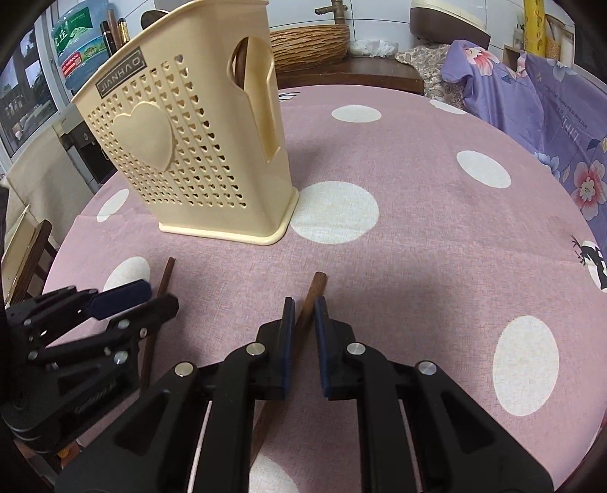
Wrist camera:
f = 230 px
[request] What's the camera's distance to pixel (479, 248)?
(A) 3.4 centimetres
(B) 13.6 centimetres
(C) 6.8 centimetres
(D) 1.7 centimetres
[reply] B
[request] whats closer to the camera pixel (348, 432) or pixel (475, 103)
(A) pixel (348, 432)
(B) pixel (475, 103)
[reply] A
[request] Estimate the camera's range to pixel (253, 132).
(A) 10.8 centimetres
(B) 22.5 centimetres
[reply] A
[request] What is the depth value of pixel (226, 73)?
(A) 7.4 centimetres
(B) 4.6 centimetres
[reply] A
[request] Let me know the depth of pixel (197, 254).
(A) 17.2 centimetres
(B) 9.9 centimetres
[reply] A
